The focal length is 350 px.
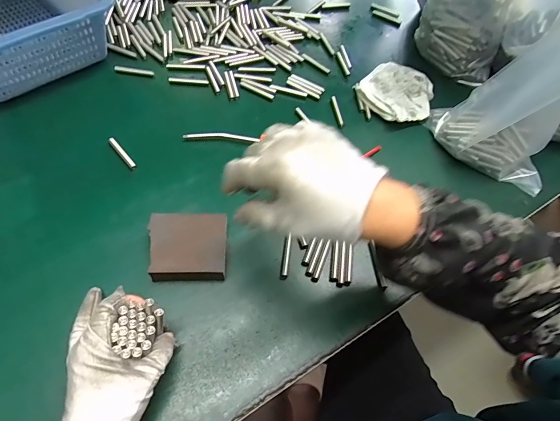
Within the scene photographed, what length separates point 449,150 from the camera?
0.484 metres

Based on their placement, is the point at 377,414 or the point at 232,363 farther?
the point at 377,414

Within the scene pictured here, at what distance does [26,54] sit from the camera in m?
0.439

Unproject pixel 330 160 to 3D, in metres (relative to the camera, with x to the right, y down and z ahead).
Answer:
(0.036, -0.035, 0.246)

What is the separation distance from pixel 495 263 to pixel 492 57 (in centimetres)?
46.7

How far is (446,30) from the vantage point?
0.536m

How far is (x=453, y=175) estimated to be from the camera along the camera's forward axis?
49.5 centimetres

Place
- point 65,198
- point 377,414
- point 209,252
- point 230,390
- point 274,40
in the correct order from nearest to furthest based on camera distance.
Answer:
point 230,390 → point 209,252 → point 65,198 → point 377,414 → point 274,40

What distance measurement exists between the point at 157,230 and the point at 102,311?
0.105m

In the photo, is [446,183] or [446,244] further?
[446,183]

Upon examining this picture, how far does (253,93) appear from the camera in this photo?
1.722 feet

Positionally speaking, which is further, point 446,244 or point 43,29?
point 43,29

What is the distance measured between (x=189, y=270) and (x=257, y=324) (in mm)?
88

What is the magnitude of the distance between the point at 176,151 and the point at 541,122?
480 mm

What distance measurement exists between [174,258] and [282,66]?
36.9 cm

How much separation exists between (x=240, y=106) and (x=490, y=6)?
393 mm

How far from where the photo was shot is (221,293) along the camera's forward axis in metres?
0.365

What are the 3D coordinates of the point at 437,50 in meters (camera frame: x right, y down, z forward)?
(0.254, -0.259, 0.560)

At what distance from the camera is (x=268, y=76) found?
1.785 feet

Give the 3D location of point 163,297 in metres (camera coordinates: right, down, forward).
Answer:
(-0.120, 0.090, 0.358)

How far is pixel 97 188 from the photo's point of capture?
0.421 m

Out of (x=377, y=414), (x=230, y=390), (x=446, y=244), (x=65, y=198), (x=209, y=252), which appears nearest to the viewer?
(x=446, y=244)

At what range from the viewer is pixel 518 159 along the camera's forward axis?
0.467m
